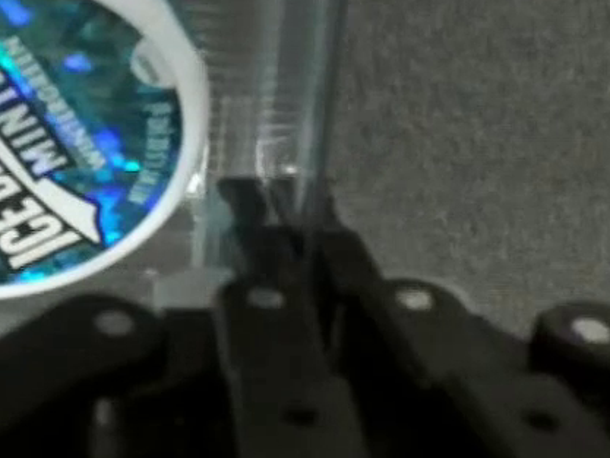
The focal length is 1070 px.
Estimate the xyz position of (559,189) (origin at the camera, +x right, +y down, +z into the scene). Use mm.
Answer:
(89, -15, 413)

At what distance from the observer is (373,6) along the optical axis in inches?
14.18

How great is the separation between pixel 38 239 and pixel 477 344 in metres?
0.077

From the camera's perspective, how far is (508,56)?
1.249ft

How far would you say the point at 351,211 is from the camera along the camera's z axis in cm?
40.1

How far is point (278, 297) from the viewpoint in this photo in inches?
5.10

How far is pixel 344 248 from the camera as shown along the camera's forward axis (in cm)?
14.9

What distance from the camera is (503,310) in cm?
43.8

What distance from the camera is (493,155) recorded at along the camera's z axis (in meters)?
0.401

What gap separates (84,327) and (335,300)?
3.7cm

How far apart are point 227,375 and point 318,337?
0.017 metres

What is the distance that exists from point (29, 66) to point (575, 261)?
0.314 metres

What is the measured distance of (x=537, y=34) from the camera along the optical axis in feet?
1.243

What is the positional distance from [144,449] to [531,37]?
0.940 feet

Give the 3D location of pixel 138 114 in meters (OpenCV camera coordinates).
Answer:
(-0.025, -0.017, 0.161)

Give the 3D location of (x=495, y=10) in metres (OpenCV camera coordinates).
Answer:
(0.062, -0.073, 0.371)

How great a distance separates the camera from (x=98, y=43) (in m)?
0.152
